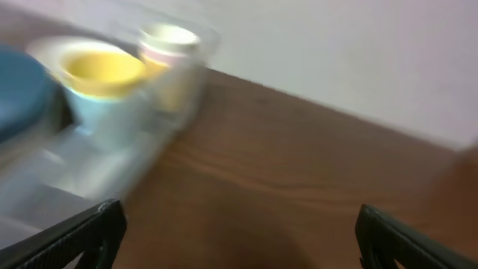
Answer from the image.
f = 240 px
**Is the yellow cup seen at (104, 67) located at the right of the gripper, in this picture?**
no

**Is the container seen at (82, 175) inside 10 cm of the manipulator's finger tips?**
no

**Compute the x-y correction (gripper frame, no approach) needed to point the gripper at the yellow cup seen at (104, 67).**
left by 14.4 cm, up by 2.8 cm

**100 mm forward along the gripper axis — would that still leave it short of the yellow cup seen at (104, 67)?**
yes

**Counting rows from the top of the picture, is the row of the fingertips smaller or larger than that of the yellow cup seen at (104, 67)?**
larger

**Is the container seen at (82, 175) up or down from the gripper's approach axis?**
down

